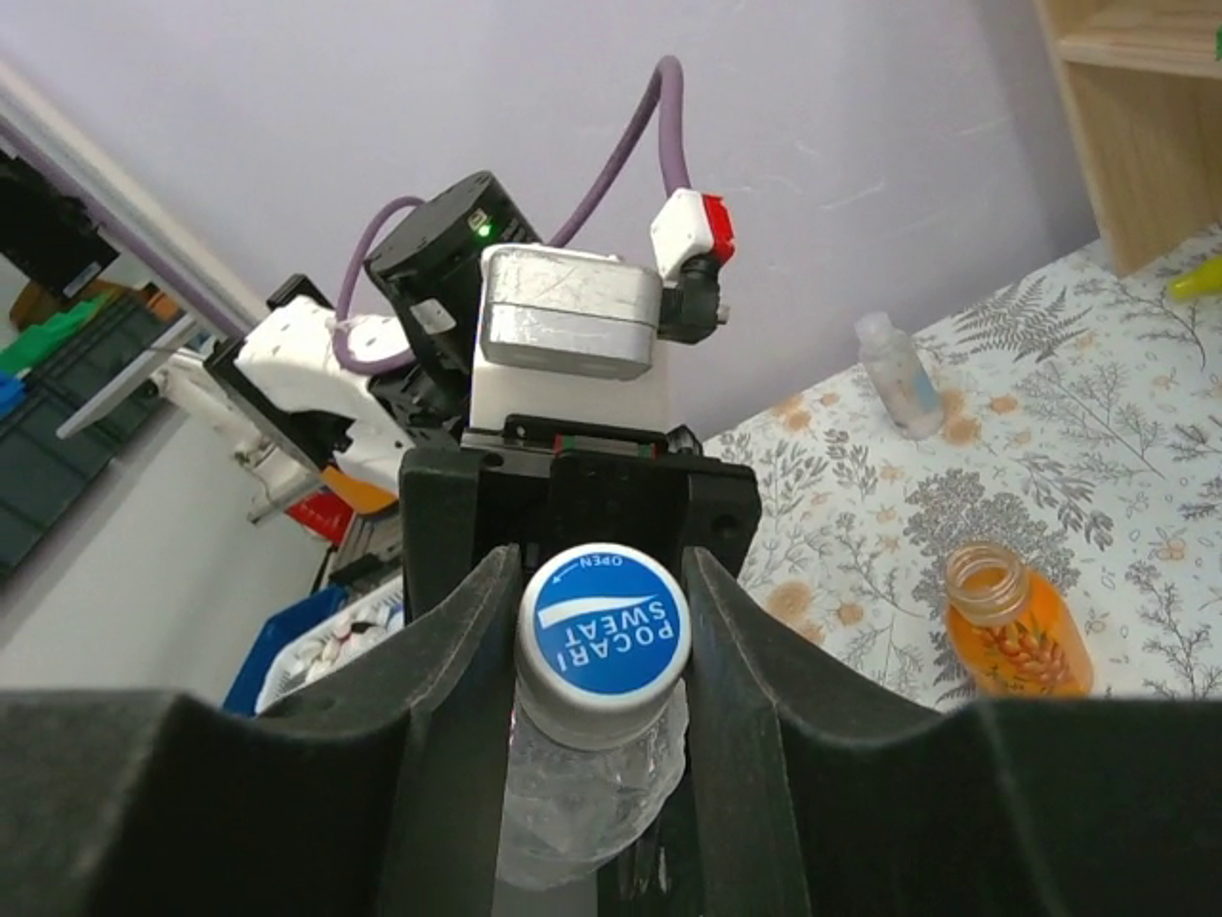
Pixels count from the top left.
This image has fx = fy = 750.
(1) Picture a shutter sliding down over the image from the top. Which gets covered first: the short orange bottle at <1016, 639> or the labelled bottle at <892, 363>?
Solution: The labelled bottle.
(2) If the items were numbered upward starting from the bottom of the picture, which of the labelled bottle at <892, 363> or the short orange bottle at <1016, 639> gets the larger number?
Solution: The labelled bottle.
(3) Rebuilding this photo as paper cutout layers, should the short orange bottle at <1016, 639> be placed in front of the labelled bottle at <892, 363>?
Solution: Yes.
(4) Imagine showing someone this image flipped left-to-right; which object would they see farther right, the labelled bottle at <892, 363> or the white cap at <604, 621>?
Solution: The white cap.
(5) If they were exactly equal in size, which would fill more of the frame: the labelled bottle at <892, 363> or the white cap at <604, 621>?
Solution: The white cap.
